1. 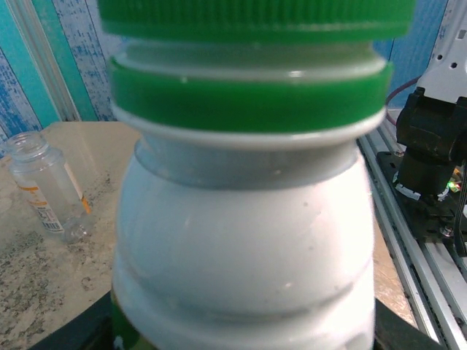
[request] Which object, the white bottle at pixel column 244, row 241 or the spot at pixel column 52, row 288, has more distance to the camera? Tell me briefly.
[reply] the spot at pixel column 52, row 288
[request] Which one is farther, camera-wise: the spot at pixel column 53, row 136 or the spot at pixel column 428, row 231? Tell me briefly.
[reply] The spot at pixel column 53, row 136 is farther.
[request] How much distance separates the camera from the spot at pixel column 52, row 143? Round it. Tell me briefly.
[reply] Close to 63 centimetres.
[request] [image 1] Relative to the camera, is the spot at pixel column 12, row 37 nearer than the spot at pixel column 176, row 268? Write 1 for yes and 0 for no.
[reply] 0
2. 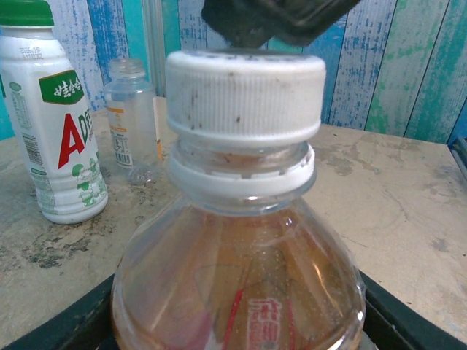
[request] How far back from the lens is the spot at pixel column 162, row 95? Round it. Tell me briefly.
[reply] It's 81 centimetres away.
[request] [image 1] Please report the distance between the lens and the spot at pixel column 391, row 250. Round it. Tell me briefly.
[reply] Its depth is about 36 centimetres.
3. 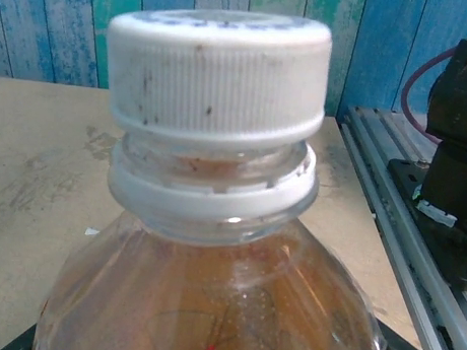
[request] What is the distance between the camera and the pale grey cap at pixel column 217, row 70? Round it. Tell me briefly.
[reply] Close to 4 centimetres.
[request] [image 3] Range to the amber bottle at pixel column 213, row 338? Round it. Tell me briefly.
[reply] Its depth is about 6 centimetres.
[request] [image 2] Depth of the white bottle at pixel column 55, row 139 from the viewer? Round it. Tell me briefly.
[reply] It's 25 centimetres away.
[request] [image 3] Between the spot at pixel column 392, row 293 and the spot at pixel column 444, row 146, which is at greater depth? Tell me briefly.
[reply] The farther one is the spot at pixel column 444, row 146.
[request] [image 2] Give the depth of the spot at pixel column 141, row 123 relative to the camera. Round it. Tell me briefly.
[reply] Somewhere near 33 centimetres.
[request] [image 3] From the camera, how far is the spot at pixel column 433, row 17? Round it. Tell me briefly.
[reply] Estimated at 59 centimetres.
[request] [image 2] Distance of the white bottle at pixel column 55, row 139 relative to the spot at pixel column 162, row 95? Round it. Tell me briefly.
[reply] Around 60 centimetres, point to point.
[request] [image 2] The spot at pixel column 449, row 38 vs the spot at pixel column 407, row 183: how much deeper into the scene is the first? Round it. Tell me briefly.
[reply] 12 centimetres farther.
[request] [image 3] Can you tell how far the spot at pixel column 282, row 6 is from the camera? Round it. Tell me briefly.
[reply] It's 59 centimetres away.
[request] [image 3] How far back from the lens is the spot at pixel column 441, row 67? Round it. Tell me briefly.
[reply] Close to 61 centimetres.
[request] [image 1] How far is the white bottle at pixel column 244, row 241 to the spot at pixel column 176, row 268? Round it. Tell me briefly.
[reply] They're about 1 centimetre apart.
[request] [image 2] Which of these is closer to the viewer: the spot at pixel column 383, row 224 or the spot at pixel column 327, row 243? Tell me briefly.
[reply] the spot at pixel column 327, row 243
